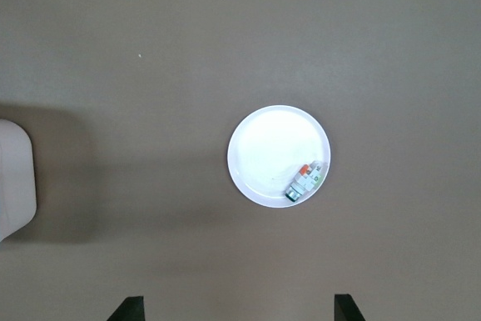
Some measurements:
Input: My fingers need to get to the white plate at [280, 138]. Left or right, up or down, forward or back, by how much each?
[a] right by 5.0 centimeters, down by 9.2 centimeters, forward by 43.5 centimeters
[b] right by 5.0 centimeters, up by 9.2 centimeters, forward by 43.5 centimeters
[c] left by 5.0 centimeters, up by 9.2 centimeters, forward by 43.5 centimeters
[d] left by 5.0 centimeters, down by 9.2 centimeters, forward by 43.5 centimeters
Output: b
